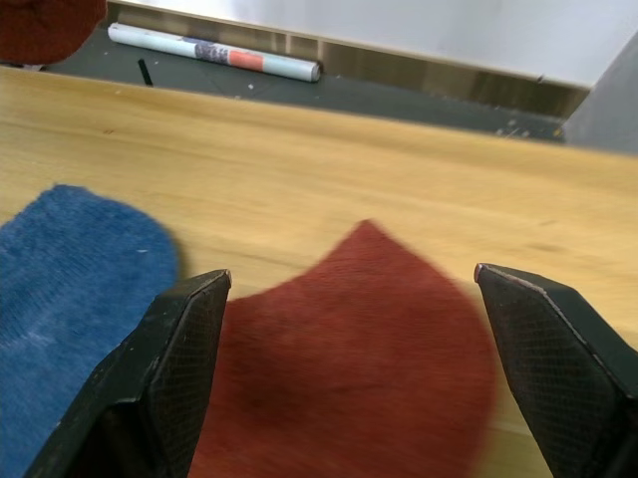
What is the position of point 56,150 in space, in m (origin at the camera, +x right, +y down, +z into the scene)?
(-0.114, -0.037, 0.163)

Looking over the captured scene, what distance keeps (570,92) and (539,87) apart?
70 millimetres

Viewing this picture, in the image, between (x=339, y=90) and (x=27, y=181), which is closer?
(x=27, y=181)

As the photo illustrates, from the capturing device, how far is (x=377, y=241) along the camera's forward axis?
0.136 m

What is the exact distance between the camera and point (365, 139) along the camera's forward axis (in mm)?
161

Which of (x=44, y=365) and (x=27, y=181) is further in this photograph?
(x=27, y=181)

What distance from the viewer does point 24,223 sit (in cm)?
13.5

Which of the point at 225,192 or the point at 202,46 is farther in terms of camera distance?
the point at 202,46

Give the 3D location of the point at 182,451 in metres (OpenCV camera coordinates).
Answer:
(-0.025, 0.039, 0.069)

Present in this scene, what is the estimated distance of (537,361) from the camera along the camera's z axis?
7.6 cm

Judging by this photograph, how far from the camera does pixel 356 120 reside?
160 mm

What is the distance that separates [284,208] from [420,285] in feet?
0.191

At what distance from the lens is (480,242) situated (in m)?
0.141

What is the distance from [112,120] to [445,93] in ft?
2.997

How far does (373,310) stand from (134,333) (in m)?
0.072

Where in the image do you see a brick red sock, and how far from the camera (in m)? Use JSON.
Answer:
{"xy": [348, 369], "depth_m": 0.110}

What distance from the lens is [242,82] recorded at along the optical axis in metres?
0.942

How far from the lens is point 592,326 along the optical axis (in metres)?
0.067
